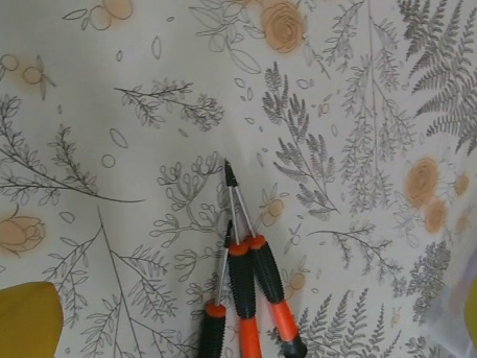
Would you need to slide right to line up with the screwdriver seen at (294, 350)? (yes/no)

Yes

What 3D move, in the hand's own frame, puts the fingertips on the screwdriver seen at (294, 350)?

23 mm to the right / 155 mm down / 107 mm forward

